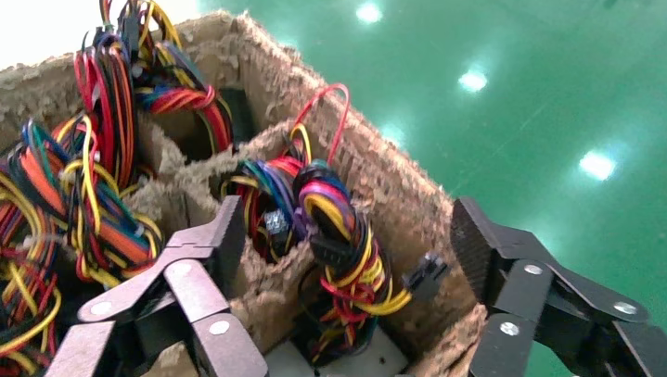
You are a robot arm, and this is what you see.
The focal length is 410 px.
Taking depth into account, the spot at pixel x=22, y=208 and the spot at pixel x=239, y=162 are 4 inches apart.
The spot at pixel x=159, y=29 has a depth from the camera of 9 inches.
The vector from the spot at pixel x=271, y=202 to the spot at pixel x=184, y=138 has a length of 3 inches.
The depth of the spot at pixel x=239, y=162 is 9 inches.
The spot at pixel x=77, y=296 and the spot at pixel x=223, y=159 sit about 4 inches from each other.
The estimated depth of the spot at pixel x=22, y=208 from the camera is 7 inches.
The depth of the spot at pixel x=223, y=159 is 9 inches.
